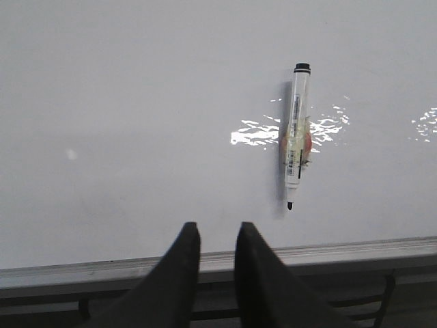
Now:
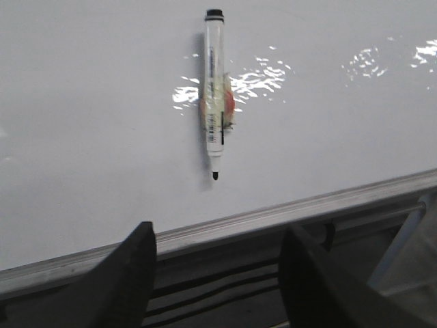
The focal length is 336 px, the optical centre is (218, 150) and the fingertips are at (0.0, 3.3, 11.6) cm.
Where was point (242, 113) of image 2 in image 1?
[316, 154]
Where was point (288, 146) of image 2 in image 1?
[357, 188]
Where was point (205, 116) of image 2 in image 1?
[286, 152]
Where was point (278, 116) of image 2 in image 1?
[350, 160]
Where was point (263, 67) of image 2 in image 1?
[340, 115]
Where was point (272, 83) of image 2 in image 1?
[346, 130]
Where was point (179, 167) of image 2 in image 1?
[258, 194]
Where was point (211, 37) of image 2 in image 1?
[298, 86]
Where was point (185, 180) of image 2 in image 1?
[261, 206]
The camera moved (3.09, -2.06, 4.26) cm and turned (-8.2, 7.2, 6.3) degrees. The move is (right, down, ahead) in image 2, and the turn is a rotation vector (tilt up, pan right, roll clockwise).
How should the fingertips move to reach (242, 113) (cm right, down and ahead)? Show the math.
Match in image 1: (316, 154)
Lens distortion: small
With the camera's turn undone = (316, 154) rotated by (8.2, -7.2, -6.3) degrees = (270, 98)
Disparity in x = 270 − 242 = 28 px
Pixels from centre = 270 − 218 = 52 px
Depth = (focal length × move right − pixels from centre × move ahead) / disparity = (336 × 3.09 − 52 × 4.26) / 28 = (1038.24 − 221.52) / 28 = 816.72 / 28 = 29.2 cm
Right of the camera = (x − centre x) × depth / focal length = (242 − 218) × 29.2 / 336 = 2.1 cm
Down from the camera = (y − centre y) × depth / focal length = (113 − 150) × 29.2 / 336 = -3.2 cm
From the fingertips = (right, down, depth) − fingertips = (2.1, -3.2, 29.2) − (0.0, 3.3, 11.6) = (2.1, -6.5, 17.6) cm
Between the fingers? no
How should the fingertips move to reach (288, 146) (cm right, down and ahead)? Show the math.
Match in image 1: (357, 188)
Lens distortion: small
With the camera's turn undone = (357, 188) rotated by (8.2, -7.2, -6.3) degrees = (310, 127)
Disparity in x = 310 − 288 = 22 px
Pixels from centre = 310 − 218 = 92 px
Depth = (focal length × move right − pixels from centre × move ahead) / disparity = (336 × 3.09 − 92 × 4.26) / 22 = (1038.24 − 391.92) / 22 = 646.32 / 22 = 29.4 cm
Right of the camera = (x − centre x) × depth / focal length = (288 − 218) × 29.4 / 336 = 6.1 cm
Down from the camera = (y − centre y) × depth / focal length = (146 − 150) × 29.4 / 336 = -0.3 cm
From the fingertips = (right, down, depth) − fingertips = (6.1, -0.3, 29.4) − (0.0, 3.3, 11.6) = (6.1, -3.6, 17.8) cm
Between the fingers? no
